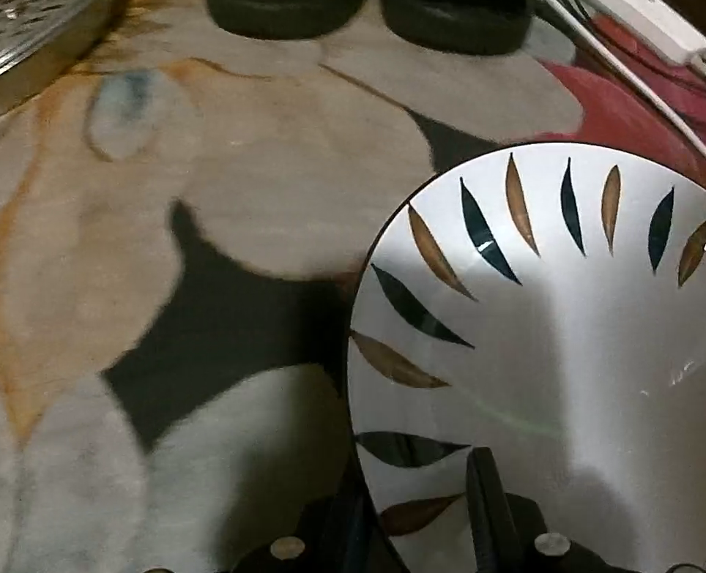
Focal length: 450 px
Prompt: what is distance of the large flower-patterned rug located at (86, 242) to the camera
I need it in cm.
Response: 16.3cm

Prompt: Check which of the surface at (510, 397) and the surface at (559, 100) is farther from the camera.
Response: The surface at (559, 100)

Prompt: How far do you reckon the surface at (597, 76) is from the large flower-patterned rug located at (86, 242), in cm?
Response: 30.4cm

Prompt: Going by depth from the camera, is the surface at (307, 191) the nearer one relative to the surface at (597, 76)? Answer yes or no.
Response: Yes

Prompt: Does the surface at (126, 96) fall at a range of less than 46cm from the camera? Answer yes or no.
Response: Yes

